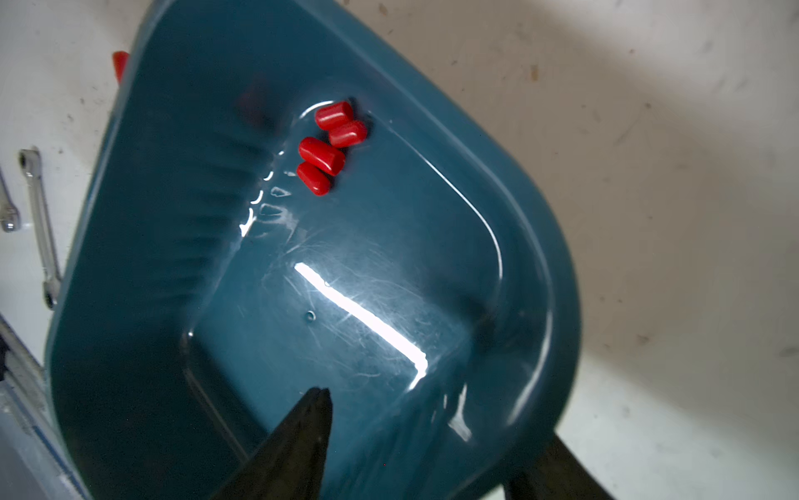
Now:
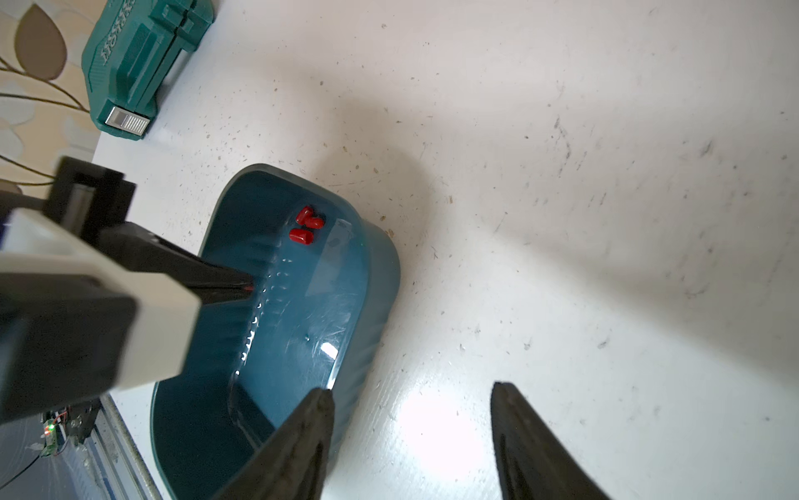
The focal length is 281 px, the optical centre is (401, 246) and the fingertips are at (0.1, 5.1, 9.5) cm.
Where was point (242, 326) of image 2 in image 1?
[203, 264]
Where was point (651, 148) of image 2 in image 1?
out of view
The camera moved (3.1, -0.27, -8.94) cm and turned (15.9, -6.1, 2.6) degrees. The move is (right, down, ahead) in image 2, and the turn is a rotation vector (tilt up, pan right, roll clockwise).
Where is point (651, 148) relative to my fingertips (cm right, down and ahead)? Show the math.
In image 1: out of view, so can't triangulate
Estimated depth ≈ 15.9 cm
Right of the camera ≈ 14.2 cm
Down from the camera ≈ -5.2 cm
Offset = (right, down, depth) - fingertips = (14.2, -5.2, 15.9) - (0.1, 5.1, 9.5) = (14.1, -10.3, 6.4) cm
Between the fingers? no
